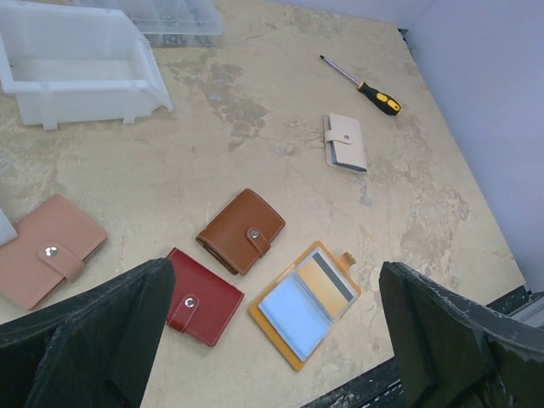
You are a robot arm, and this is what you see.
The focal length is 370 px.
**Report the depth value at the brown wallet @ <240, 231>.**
48.6 centimeters

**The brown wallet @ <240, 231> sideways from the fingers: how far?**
left by 6.4 centimeters

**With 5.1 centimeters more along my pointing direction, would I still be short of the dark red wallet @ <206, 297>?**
yes

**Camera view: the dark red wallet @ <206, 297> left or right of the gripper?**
left

